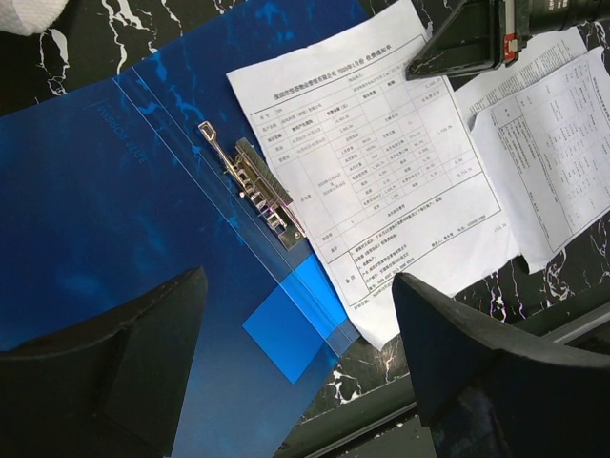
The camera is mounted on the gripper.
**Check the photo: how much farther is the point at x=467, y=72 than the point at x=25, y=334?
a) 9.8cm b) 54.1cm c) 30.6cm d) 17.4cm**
a

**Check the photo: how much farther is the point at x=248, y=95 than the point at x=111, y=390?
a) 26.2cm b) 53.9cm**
a

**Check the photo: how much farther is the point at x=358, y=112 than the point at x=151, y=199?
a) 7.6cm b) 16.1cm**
a

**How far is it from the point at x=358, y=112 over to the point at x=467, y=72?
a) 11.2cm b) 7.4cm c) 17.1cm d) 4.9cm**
a

